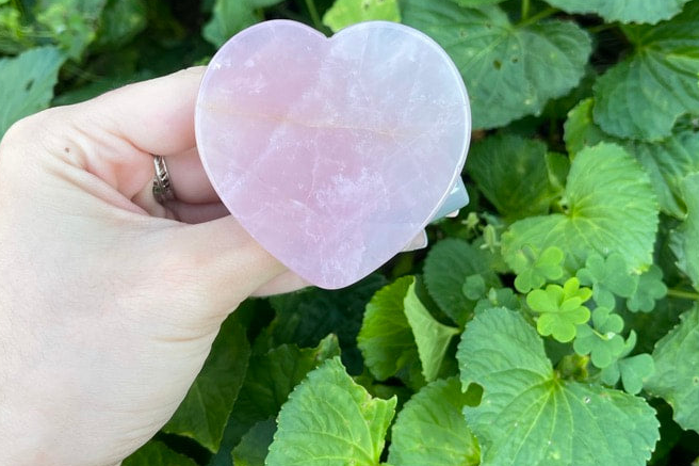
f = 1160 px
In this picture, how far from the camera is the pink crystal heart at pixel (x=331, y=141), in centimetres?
Approximately 31.2 centimetres.
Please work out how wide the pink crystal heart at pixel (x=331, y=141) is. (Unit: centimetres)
Approximately 6.9 centimetres.
